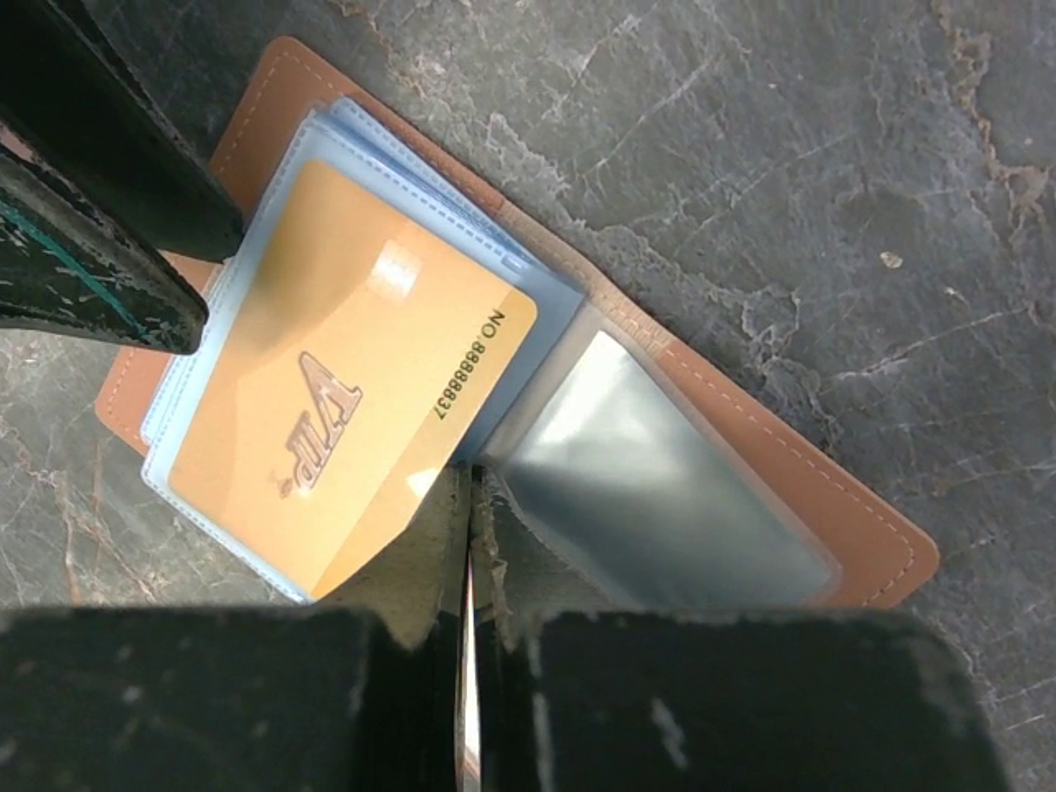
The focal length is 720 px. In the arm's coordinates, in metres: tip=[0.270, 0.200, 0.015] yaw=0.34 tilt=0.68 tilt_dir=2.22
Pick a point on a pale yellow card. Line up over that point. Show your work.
Pale yellow card: pixel (381, 329)
Where the gripper would land: (480, 465)
Error right in the image ≈ -0.017 m
Error up in the image ≈ 0.031 m
Image right, in the arm's axes = (cos(yaw), sin(yaw)) = (cos(0.34), sin(0.34)) = (0.943, 0.333)
Image up, in the arm's axes = (-sin(yaw), cos(yaw)) = (-0.333, 0.943)
Move = error right × image right + error up × image up = -0.017 × (0.943, 0.333) + 0.031 × (-0.333, 0.943) = (-0.026, 0.024) m
Goal = tip + move = (0.270, 0.200) + (-0.026, 0.024) = (0.244, 0.224) m
Length of the move = √((-0.026)² + 0.024²) = 0.035 m
Lined up before moving (within 0.02 m)? 0.035 ≥ 0.02, so no
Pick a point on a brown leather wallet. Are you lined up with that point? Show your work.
Brown leather wallet: pixel (876, 543)
Where the gripper would land: (480, 465)
Error right in the image ≈ 0.080 m
Error up in the image ≈ -0.008 m
Image right, in the arm's axes = (cos(yaw), sin(yaw)) = (cos(0.34), sin(0.34)) = (0.943, 0.333)
Image up, in the arm's axes = (-sin(yaw), cos(yaw)) = (-0.333, 0.943)
Move = error right × image right + error up × image up = 0.080 × (0.943, 0.333) + (-0.008) × (-0.333, 0.943) = (0.078, 0.019) m
Goal = tip + move = (0.270, 0.200) + (0.078, 0.019) = (0.348, 0.219) m
Length of the move = √(0.078² + 0.019²) = 0.080 m
Lined up (within 0.02 m)? 0.080 ≥ 0.02, so no
